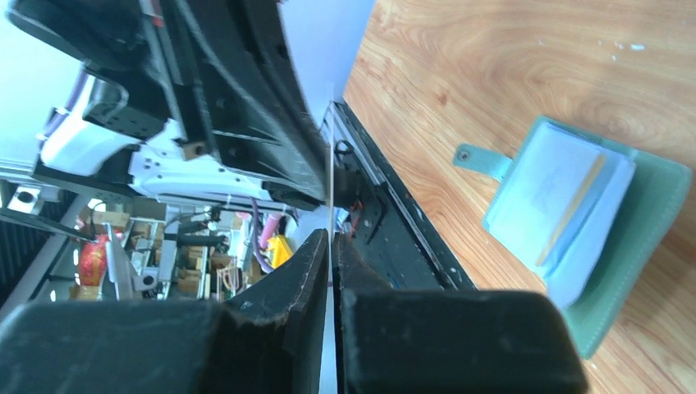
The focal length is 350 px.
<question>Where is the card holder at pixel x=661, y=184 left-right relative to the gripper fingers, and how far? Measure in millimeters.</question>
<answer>172 millimeters to the right.</answer>
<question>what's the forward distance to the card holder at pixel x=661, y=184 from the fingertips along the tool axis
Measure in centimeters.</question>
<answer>Approximately 4.1 centimeters.</answer>
